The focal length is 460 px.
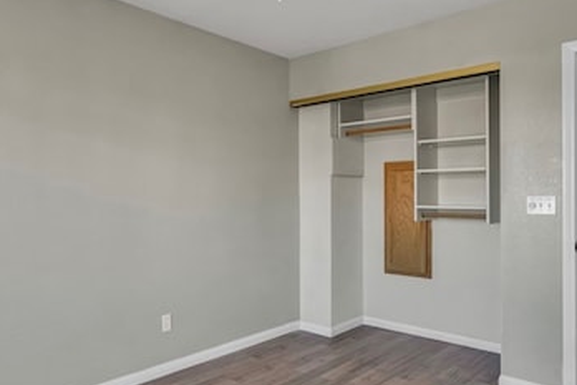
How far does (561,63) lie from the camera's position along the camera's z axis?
2920 mm

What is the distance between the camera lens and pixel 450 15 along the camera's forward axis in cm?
341

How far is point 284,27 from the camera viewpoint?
364cm

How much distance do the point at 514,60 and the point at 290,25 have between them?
1.62 metres

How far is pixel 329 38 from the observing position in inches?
155

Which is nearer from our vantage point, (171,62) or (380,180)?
(171,62)

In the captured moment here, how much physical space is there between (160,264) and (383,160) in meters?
2.35

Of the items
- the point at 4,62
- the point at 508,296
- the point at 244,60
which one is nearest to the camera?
the point at 4,62

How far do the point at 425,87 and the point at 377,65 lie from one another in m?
0.44

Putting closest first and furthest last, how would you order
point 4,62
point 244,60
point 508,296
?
point 4,62, point 508,296, point 244,60

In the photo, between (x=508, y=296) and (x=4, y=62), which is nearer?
(x=4, y=62)

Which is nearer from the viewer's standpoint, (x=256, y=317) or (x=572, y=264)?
(x=572, y=264)

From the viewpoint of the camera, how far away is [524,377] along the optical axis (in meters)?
3.03

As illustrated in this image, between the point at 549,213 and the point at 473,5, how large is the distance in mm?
1508

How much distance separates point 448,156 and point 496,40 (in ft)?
3.72

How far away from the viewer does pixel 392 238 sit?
445 centimetres

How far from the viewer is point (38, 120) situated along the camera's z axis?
9.07 feet

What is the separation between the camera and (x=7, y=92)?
2635 millimetres

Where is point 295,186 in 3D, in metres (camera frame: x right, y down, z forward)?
(0.07, -0.05, 4.53)

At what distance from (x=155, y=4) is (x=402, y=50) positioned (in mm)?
1886

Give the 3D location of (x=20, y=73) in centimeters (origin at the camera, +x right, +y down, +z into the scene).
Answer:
(-155, -68, 269)

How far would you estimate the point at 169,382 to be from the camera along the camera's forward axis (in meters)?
3.24

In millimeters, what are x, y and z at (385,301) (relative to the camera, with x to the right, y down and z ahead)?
(953, 1071, 4516)
